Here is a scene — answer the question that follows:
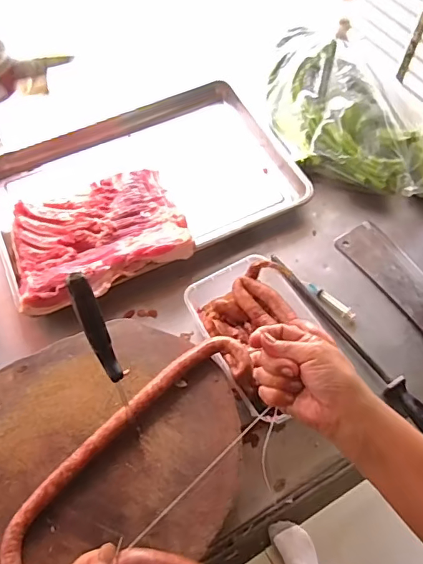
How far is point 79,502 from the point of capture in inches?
23.14

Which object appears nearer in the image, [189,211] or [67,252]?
[67,252]

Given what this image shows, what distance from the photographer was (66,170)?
0.971m

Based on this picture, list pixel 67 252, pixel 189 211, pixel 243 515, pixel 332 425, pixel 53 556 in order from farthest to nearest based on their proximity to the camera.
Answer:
pixel 189 211
pixel 67 252
pixel 243 515
pixel 53 556
pixel 332 425

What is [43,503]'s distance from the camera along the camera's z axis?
57.6 cm

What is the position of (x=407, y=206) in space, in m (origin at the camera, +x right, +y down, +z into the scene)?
(0.374, -0.144, 0.924)

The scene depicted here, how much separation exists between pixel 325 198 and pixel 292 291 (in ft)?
0.777

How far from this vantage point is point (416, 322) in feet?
2.683

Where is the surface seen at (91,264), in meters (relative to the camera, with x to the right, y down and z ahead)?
(-0.204, -0.028, 0.782)

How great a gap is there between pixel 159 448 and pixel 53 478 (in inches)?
5.49

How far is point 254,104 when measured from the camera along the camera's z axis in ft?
3.195

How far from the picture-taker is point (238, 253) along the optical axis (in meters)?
0.897

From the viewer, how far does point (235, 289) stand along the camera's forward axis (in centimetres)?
77.8

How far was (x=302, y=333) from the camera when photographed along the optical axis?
0.481 metres

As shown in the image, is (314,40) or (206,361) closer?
(206,361)

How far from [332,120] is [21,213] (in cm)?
61.0

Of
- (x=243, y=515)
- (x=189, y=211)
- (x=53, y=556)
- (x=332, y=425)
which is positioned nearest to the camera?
(x=332, y=425)

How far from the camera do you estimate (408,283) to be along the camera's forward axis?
84.1cm

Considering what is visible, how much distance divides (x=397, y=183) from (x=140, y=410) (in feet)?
2.048

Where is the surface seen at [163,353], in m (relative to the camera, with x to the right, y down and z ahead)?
(-0.075, 0.107, 0.699)

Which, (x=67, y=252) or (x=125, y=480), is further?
(x=67, y=252)

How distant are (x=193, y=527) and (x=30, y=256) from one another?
0.518 m

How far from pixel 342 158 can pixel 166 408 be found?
57.4cm
